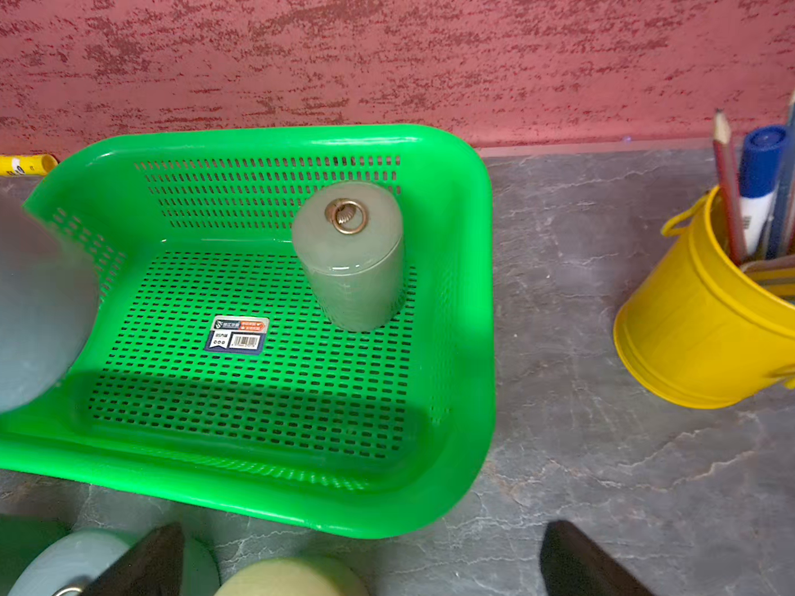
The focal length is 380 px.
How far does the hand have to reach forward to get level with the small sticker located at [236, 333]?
24.1 centimetres
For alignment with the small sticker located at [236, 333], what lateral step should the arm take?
left: 10.9 centimetres
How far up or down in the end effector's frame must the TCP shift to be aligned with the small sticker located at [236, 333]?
down: 6.7 centimetres
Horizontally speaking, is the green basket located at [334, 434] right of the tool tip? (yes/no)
no
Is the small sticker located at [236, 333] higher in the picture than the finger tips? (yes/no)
yes
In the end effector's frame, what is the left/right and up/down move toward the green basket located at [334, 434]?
left: 1.8 centimetres, down: 10.8 centimetres
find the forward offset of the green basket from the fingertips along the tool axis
16.4 centimetres
